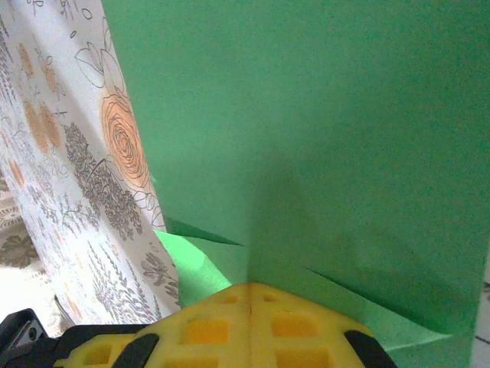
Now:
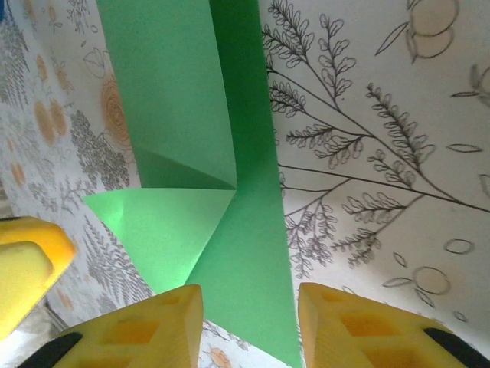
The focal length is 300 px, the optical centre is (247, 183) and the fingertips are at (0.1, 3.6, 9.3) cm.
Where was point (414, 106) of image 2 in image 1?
out of view
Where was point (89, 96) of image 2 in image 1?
[86, 108]
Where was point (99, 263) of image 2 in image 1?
[106, 293]
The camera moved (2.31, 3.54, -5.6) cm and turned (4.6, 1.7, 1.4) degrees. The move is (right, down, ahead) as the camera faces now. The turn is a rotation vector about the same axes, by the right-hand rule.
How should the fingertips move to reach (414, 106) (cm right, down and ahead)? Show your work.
In image 1: out of view, so can't triangulate
Depth: about 7.6 cm
Right of the camera = (x - centre x) * depth / focal length = (414 - 247) * 7.6 / 300 = 4.2 cm
Down from the camera = (y - centre y) * depth / focal length = (106 - 183) * 7.6 / 300 = -2.0 cm
From the fingertips = (right, down, depth) - fingertips = (4.2, -2.0, 7.6) - (0.1, 3.6, 9.3) = (4.1, -5.6, -1.7) cm
Between the fingers? no
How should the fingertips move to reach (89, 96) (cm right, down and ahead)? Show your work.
In image 1: (86, 108)
Lens distortion: small
Corrected for the turn = (86, 108) rotated by (-4.6, -1.7, -1.4) degrees = (76, 136)
Parallax in y = 136 - 96 = 40 px
Pixels from centre = 136 - 183 = -47 px
Depth = (focal length * move down - pixels from centre * move ahead) / parallax = (300 * 3.54 - (-47) * (-5.6)) / 40 = (1062 - 263.2) / 40 = 798.8 / 40 = 20.0 cm
Right of the camera: about -10.7 cm
Down from the camera: about -5.9 cm
From the fingertips = (right, down, depth) - fingertips = (-10.7, -5.9, 20.0) - (0.1, 3.6, 9.3) = (-10.8, -9.5, 10.7) cm
Between the fingers? no
